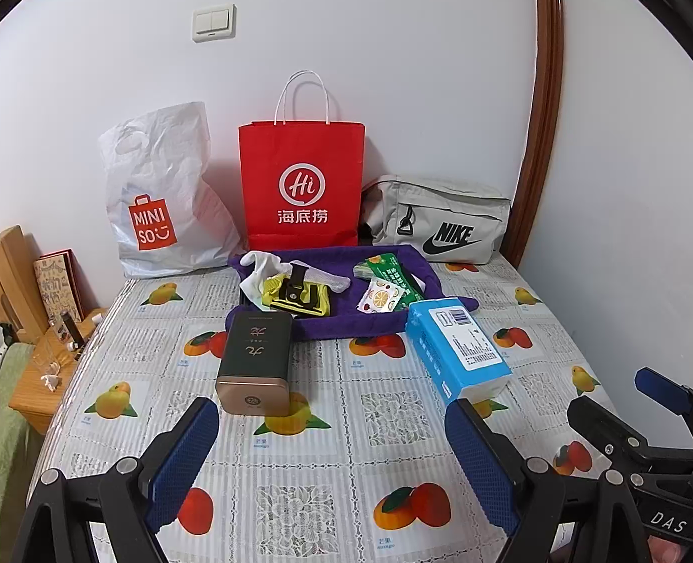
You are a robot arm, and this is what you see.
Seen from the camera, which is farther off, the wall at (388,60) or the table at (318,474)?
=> The wall, it's more distant.
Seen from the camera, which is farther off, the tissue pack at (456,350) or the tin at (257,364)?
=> The tissue pack, it's more distant.
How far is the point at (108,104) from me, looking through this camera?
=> I'd say 45.6 cm.
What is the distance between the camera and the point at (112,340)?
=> Around 39.1 cm.
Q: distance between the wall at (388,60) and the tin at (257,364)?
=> Roughly 65.6 cm.
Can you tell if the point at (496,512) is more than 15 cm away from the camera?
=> Nope
